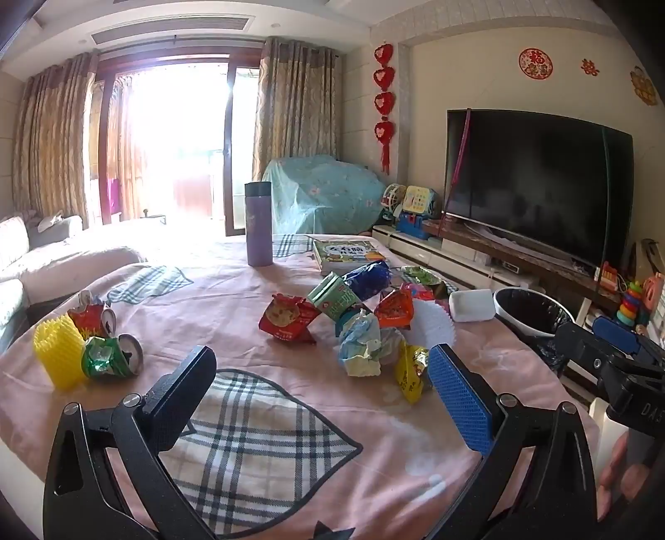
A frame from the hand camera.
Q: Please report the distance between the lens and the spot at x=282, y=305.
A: approximately 35.1cm
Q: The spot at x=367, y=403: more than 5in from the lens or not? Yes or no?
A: yes
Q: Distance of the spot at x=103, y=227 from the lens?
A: approximately 157.9cm
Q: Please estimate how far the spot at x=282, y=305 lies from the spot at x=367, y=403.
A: approximately 17.7cm
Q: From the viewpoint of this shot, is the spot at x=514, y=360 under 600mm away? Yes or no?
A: yes
